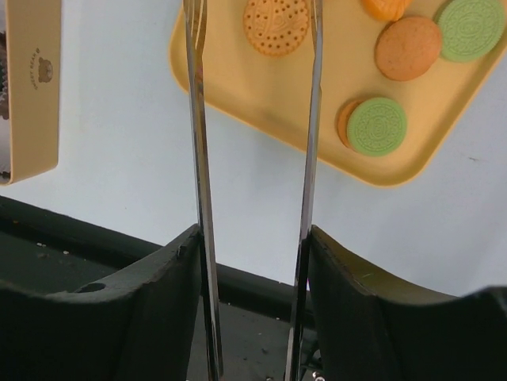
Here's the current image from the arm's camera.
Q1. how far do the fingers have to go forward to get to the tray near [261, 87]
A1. 13.9cm.

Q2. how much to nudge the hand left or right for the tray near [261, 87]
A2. Right by 0.5cm.

